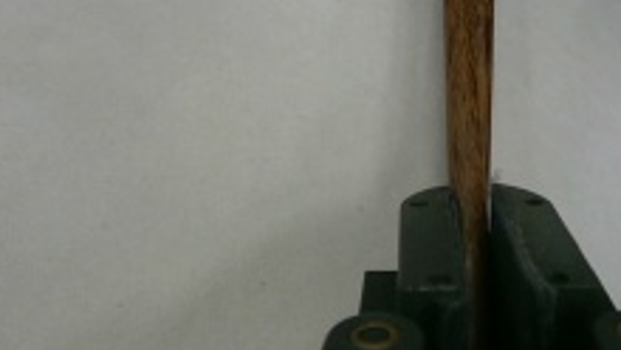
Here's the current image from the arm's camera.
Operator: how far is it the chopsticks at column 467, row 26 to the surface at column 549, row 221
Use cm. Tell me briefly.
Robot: Around 6.0 cm, point to point.
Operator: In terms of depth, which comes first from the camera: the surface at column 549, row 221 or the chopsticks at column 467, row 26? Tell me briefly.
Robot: Looks like the surface at column 549, row 221.
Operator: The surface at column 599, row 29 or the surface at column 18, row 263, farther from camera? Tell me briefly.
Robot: That would be the surface at column 599, row 29.
